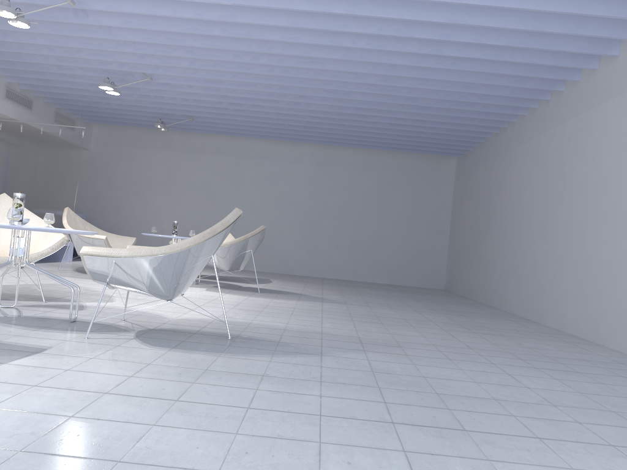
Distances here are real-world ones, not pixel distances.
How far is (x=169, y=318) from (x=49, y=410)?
200 centimetres

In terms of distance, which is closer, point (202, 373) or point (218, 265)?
point (202, 373)

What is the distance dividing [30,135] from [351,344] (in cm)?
664

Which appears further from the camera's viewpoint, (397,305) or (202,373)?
(397,305)

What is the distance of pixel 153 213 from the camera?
1042 centimetres

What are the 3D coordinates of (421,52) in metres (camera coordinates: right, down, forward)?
(1.00, -1.69, 5.02)

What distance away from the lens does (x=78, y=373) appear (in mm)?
2110

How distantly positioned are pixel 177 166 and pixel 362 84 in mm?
5146

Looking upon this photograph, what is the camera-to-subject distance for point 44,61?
6511mm

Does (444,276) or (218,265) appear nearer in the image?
(218,265)

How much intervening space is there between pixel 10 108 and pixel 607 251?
7.75 meters

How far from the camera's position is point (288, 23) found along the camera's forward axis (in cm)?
470

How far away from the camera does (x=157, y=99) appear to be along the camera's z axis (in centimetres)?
789

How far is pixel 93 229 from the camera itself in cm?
668

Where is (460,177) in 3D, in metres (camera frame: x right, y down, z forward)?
(2.67, -1.05, 9.90)

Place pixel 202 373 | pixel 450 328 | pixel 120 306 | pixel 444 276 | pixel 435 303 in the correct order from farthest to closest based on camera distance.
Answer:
pixel 444 276, pixel 435 303, pixel 450 328, pixel 120 306, pixel 202 373

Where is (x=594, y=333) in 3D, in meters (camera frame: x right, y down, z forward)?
(2.38, 0.83, 4.61)

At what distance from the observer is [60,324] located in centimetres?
308

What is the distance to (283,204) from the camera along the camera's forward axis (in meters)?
10.4

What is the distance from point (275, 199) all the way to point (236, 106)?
2.81 m

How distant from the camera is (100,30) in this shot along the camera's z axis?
5437mm

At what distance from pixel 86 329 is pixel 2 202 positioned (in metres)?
1.84

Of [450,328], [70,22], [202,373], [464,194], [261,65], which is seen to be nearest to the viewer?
[202,373]
